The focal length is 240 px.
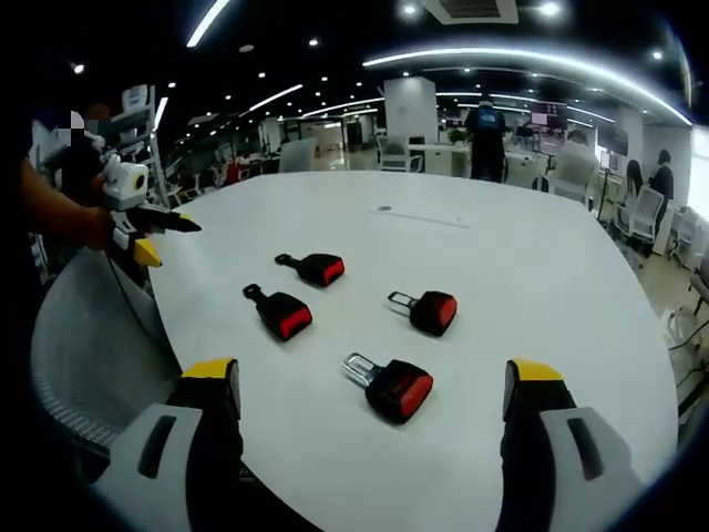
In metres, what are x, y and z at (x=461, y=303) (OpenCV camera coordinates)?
(0.141, 0.059, 0.309)

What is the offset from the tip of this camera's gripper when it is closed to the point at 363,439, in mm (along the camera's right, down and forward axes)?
(-2, 94, 38)

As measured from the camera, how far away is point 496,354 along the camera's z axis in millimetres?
223

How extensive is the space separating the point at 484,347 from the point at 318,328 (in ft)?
0.684

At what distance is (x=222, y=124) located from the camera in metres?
4.805

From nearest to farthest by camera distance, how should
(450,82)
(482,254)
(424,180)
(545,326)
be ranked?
(545,326), (482,254), (424,180), (450,82)

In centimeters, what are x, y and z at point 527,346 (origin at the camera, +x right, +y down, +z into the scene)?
(20.2, 10.3, 22.0)

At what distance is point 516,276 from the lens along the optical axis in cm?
34.4

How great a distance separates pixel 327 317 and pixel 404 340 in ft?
0.360

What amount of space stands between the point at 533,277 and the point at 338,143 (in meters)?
6.142

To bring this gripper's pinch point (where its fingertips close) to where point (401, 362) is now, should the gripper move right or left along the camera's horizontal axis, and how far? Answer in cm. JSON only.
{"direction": "right", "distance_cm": 3.4}

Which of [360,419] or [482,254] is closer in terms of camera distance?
[360,419]

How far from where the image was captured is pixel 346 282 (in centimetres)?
38.1

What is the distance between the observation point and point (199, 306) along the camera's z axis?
345mm

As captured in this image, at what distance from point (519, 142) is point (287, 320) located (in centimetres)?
382.3

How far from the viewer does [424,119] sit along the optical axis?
4190 mm

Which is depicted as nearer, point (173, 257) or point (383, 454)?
point (383, 454)

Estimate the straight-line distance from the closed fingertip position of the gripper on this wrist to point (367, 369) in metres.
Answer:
0.119

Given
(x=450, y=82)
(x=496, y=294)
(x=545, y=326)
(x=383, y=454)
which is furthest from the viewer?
(x=450, y=82)

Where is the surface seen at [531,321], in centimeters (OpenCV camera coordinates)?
(23.1, 8.2, 25.2)

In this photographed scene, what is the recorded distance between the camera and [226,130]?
4.916m

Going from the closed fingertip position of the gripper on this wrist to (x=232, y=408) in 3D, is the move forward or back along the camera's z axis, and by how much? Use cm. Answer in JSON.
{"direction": "back", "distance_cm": 5.7}

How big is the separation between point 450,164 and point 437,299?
2913 mm

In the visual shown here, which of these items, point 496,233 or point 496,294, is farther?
point 496,233

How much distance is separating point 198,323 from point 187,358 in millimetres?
78

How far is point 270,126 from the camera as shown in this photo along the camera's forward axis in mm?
5330

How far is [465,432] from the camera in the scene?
15.3 centimetres
